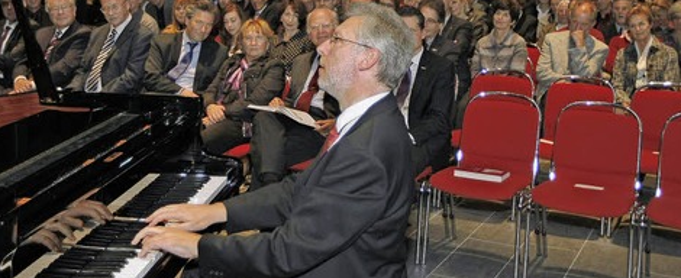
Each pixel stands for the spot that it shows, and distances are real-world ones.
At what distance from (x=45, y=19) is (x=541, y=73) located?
4429 millimetres

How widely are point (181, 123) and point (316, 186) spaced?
50.9 inches

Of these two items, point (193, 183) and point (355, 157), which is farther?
point (193, 183)

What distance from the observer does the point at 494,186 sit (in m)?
4.79

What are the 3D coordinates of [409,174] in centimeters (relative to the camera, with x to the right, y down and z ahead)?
(18, 9, 246)

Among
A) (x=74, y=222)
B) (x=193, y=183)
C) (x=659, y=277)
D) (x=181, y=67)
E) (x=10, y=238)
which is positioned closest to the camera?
(x=10, y=238)

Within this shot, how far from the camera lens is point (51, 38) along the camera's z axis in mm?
6644

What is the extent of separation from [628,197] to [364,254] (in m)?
2.52

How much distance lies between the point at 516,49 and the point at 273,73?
2247 millimetres

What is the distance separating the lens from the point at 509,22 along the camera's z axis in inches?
291

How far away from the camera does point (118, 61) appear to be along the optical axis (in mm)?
6245

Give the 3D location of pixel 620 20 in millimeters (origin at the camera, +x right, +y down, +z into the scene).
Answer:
(2878, -1212, 9493)

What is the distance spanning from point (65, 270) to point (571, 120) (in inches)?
121

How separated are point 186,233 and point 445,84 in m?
2.92

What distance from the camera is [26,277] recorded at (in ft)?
7.66

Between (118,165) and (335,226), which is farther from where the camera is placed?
(118,165)

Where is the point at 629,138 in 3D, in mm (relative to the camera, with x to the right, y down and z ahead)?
(1448, -4, 4631)

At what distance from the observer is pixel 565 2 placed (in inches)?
370

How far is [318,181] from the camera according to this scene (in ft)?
7.87

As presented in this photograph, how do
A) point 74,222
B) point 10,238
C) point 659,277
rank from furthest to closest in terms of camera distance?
point 659,277 > point 74,222 > point 10,238

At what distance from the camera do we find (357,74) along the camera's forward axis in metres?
2.49

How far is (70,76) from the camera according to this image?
20.6 ft

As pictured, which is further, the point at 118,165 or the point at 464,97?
the point at 464,97
